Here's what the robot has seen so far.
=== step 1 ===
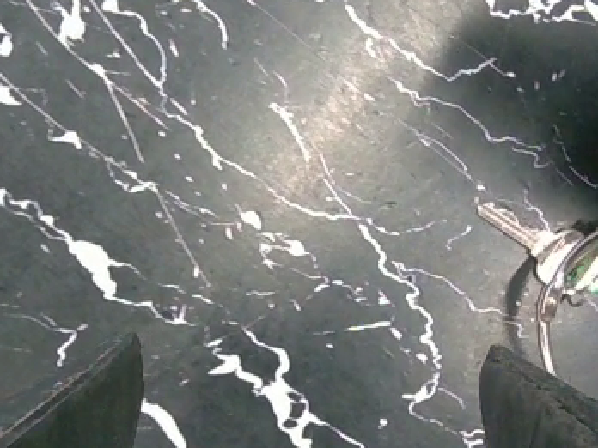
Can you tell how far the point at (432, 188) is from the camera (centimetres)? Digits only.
27.9
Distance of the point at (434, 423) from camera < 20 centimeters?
No
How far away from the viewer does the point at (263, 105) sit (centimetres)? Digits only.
28.2
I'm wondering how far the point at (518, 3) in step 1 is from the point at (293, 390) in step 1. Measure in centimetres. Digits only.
18.4
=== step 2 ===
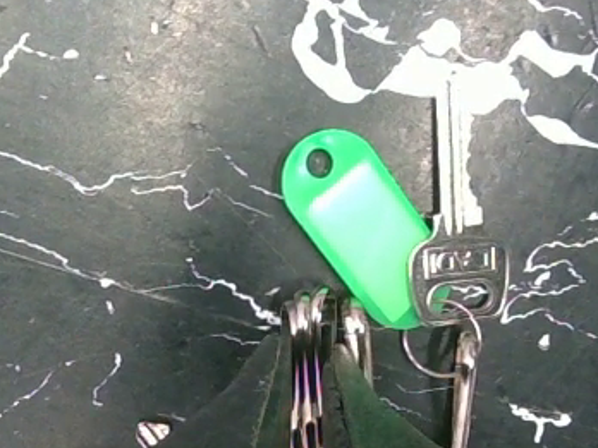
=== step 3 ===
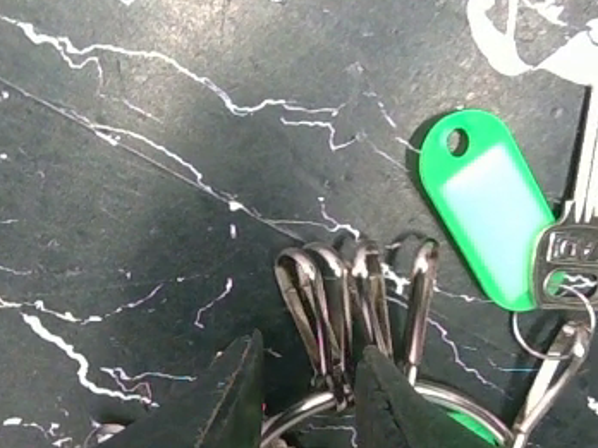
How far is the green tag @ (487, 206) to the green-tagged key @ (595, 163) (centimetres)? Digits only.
2.7
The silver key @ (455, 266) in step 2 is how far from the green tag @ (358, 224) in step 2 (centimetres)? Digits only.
2.4
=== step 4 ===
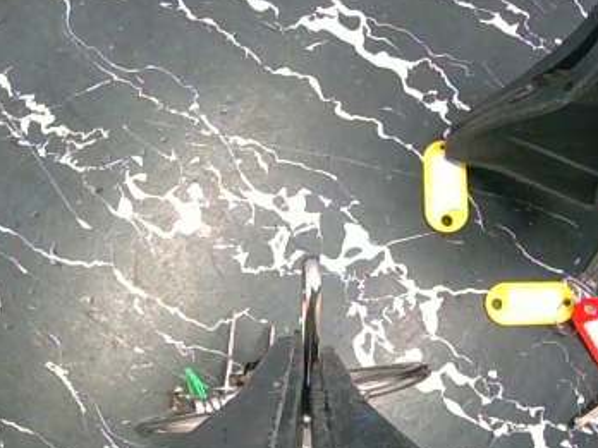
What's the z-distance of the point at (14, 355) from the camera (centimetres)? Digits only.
29.3
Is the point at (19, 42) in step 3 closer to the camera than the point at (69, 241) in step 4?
Yes
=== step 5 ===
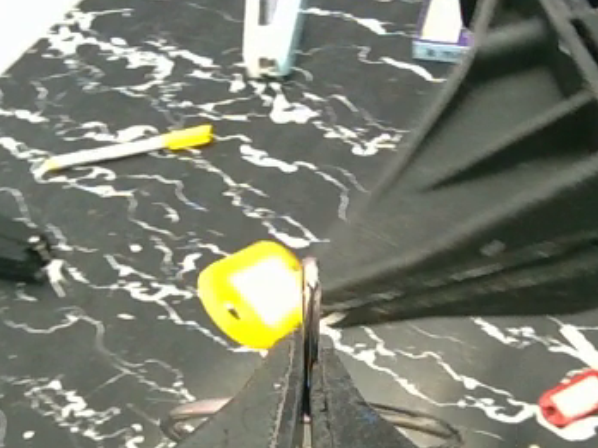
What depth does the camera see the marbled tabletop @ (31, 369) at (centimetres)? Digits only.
47.1
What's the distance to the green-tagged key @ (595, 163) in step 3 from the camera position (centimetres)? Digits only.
14.9
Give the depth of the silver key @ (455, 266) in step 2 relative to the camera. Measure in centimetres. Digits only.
14.9
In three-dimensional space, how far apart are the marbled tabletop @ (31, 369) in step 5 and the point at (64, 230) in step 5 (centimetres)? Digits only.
11.9
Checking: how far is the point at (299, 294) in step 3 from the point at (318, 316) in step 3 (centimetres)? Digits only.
0.6
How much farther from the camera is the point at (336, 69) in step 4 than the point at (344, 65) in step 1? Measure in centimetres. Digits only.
7.1
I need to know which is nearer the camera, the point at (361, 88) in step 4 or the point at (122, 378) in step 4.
point at (122, 378) in step 4
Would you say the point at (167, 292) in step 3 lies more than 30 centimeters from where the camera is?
No
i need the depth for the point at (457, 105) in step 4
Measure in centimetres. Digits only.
36.2
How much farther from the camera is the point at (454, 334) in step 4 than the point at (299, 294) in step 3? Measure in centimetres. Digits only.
18.7
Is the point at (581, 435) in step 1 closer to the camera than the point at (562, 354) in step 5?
Yes
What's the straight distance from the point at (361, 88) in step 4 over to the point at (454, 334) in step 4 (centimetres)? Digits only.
13.4
